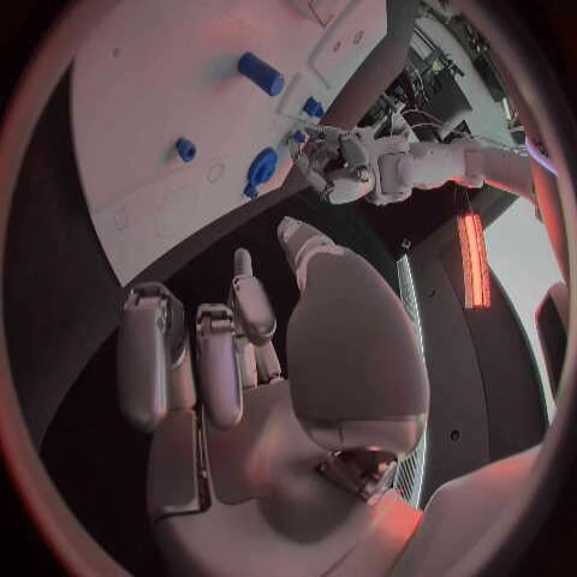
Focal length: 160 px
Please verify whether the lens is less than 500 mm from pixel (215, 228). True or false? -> true
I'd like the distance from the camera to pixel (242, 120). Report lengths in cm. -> 13.9 cm
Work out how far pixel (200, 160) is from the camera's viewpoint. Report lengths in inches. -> 5.3 in
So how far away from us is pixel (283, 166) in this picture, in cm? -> 32.4 cm
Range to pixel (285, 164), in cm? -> 32.4 cm
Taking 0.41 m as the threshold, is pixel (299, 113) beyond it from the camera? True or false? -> false
